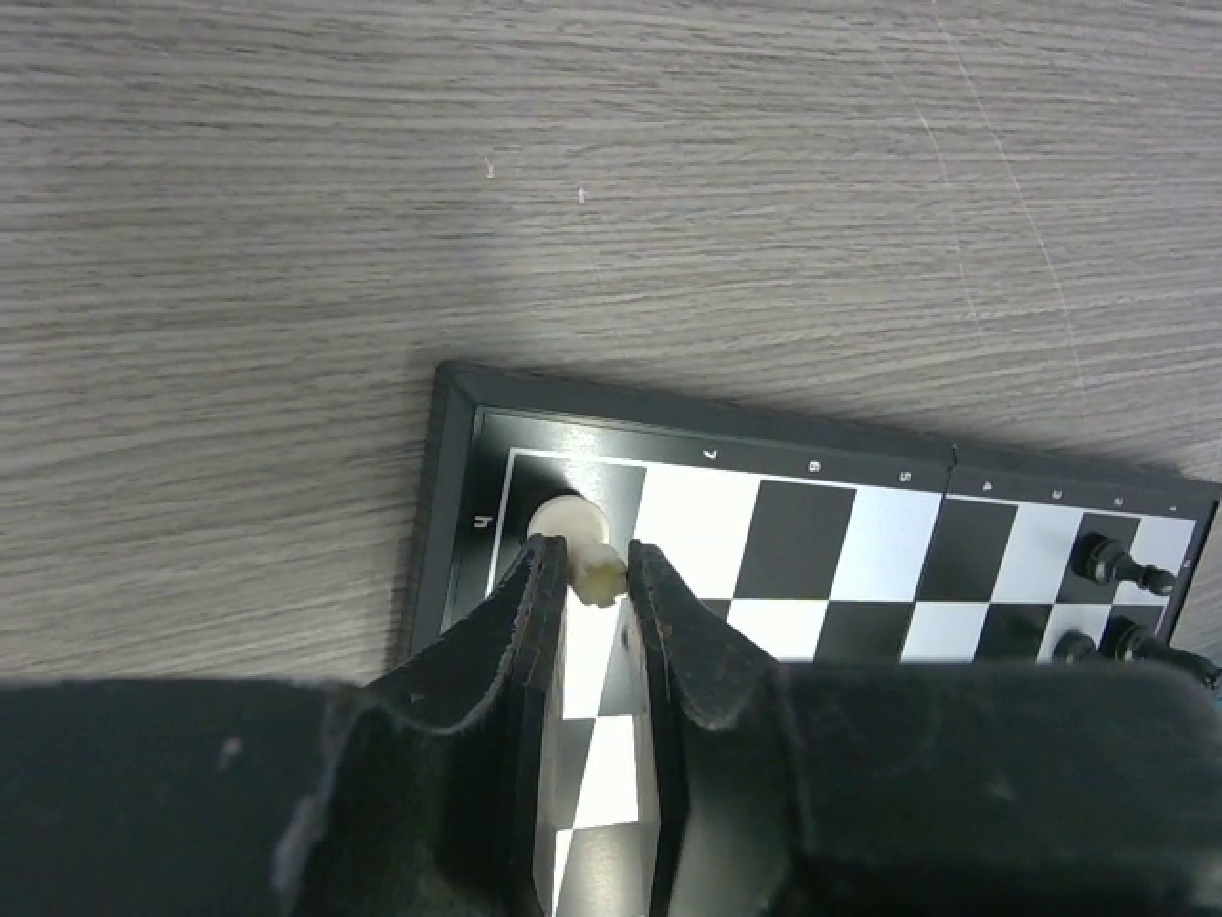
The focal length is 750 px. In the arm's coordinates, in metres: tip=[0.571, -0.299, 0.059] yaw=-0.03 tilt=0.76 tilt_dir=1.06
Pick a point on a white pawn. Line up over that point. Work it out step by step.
White pawn: pixel (569, 516)
Where the gripper would land: (596, 554)
Error right in the image ≈ 0.000 m
Error up in the image ≈ 0.005 m
Image right, in the arm's axes = (cos(yaw), sin(yaw)) = (cos(-0.03), sin(-0.03)) = (1.000, -0.030)
Image up, in the arm's axes = (-sin(yaw), cos(yaw)) = (0.030, 1.000)
Move = error right × image right + error up × image up = 0.000 × (1.000, -0.030) + 0.005 × (0.030, 1.000) = (0.000, 0.005) m
New position = tip + move = (0.571, -0.299) + (0.000, 0.005) = (0.571, -0.294) m
Distance to move = √(0.000² + 0.005²) = 0.005 m
Already lined up (within 0.02 m)? 0.005 < 0.02, so yes
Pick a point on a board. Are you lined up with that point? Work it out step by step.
Board: pixel (842, 543)
Where the gripper would land: (596, 554)
Error right in the image ≈ 0.079 m
Error up in the image ≈ -0.014 m
Image right, in the arm's axes = (cos(yaw), sin(yaw)) = (cos(-0.03), sin(-0.03)) = (1.000, -0.030)
Image up, in the arm's axes = (-sin(yaw), cos(yaw)) = (0.030, 1.000)
Move = error right × image right + error up × image up = 0.079 × (1.000, -0.030) + (-0.014) × (0.030, 1.000) = (0.079, -0.016) m
New position = tip + move = (0.571, -0.299) + (0.079, -0.016) = (0.650, -0.315) m
Distance to move = √(0.079² + (-0.016)²) = 0.081 m
Lined up (within 0.02 m)? 0.081 ≥ 0.02, so no
